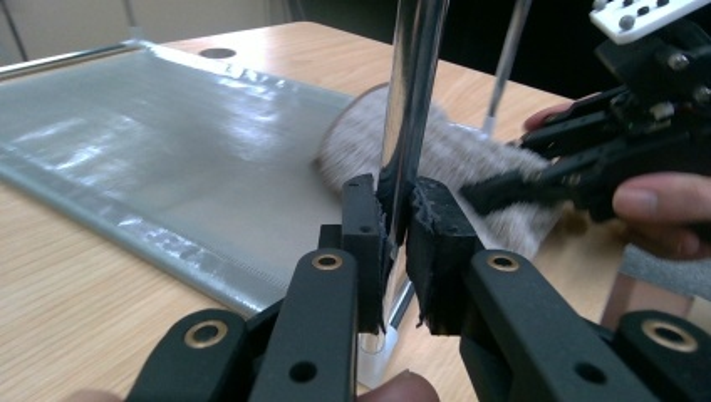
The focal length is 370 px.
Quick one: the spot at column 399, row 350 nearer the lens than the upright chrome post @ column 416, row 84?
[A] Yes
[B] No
B

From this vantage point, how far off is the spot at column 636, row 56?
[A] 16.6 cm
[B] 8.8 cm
A

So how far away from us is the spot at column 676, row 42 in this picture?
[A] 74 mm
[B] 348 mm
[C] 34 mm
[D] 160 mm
D

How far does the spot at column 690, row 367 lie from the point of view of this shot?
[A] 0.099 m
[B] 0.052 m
B

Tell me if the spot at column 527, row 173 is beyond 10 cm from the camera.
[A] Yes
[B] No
A

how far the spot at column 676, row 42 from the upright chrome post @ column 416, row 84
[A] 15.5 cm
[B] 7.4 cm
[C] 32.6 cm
A

